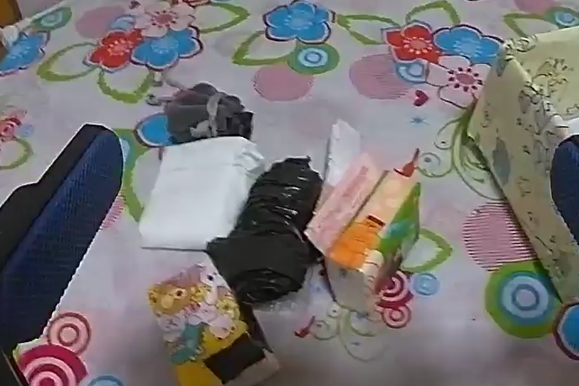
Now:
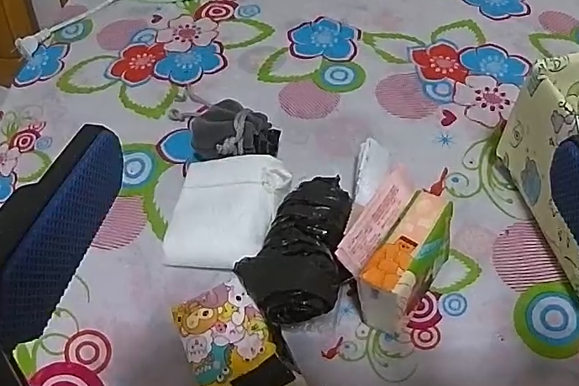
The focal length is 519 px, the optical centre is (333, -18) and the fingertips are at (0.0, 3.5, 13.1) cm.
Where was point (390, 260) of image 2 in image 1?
[358, 239]
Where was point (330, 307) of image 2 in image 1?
[299, 285]
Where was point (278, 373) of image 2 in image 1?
[250, 352]
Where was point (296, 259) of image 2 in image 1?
[265, 238]
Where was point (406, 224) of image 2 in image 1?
[373, 204]
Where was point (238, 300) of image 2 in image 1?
[210, 280]
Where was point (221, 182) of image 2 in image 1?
[195, 165]
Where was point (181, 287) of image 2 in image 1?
[158, 269]
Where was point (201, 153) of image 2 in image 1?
[176, 136]
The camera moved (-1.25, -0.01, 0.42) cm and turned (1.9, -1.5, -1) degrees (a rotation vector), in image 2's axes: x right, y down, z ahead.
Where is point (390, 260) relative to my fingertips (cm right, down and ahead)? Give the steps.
Same point in image 1: (358, 239)
Lens distortion: too large to triangulate
Estimated depth: about 23.9 cm
Right of the camera: about 2.9 cm
Down from the camera: about 14.3 cm
Offset = (right, down, depth) - fingertips = (2.9, 14.3, 23.9) - (0.0, 3.5, 13.1) = (2.9, 10.8, 10.8) cm
If I closed now, would that point be between the fingertips? no
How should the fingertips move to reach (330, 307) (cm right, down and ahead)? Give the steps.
Same point in image 1: (299, 285)
Lens distortion: too large to triangulate
Estimated depth: about 22.5 cm
Right of the camera: about -0.1 cm
Down from the camera: about 16.4 cm
Offset = (right, down, depth) - fingertips = (-0.1, 16.4, 22.5) - (0.0, 3.5, 13.1) = (-0.1, 12.9, 9.4) cm
If I closed now, would that point be between the fingertips? no
